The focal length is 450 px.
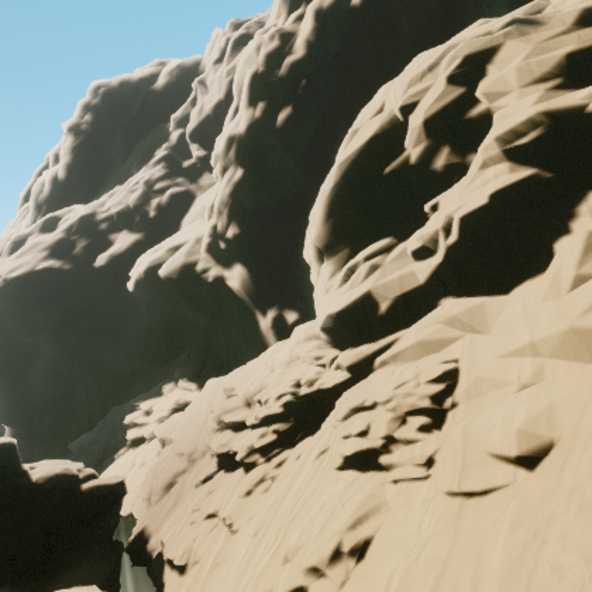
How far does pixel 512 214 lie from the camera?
43.7 ft

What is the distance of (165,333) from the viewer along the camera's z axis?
4862 centimetres

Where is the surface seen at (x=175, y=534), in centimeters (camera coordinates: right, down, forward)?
(-461, 924, 1879)

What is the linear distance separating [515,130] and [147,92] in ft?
266

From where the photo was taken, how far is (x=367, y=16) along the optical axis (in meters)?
31.5

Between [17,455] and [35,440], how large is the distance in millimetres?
53372

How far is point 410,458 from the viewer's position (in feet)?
42.0

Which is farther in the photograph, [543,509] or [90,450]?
[90,450]

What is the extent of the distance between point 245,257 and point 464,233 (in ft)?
90.5

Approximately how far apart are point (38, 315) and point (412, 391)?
57.8 m

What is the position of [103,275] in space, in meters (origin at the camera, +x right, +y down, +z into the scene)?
(-22.60, -2.67, 55.61)

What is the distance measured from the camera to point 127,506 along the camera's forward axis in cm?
3238

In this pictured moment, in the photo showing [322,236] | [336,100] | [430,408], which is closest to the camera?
[430,408]

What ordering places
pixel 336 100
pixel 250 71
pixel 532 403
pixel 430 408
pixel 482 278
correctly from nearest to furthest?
pixel 532 403 < pixel 430 408 < pixel 482 278 < pixel 336 100 < pixel 250 71

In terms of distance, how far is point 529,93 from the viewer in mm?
12773

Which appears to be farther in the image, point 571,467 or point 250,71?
point 250,71

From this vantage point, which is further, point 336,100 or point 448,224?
point 336,100

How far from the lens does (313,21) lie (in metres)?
33.7

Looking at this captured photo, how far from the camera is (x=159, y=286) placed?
46651mm

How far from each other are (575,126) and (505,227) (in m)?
3.47

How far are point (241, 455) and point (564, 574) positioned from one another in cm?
1337

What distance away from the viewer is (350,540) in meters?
11.7

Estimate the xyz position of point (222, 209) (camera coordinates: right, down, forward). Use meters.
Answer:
(-6.69, -8.13, 41.83)
